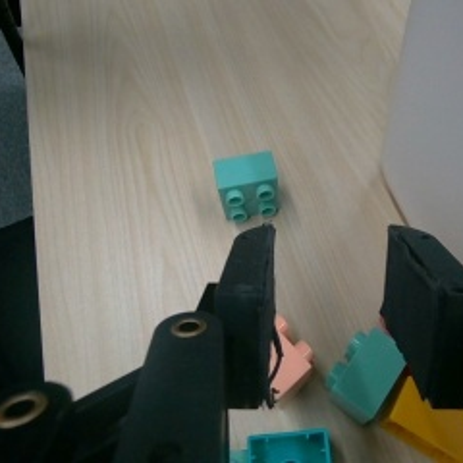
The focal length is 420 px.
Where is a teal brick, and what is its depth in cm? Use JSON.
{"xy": [245, 172], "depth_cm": 21.7}
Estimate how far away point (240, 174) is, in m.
0.217
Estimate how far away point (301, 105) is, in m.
0.284
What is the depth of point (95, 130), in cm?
27.5
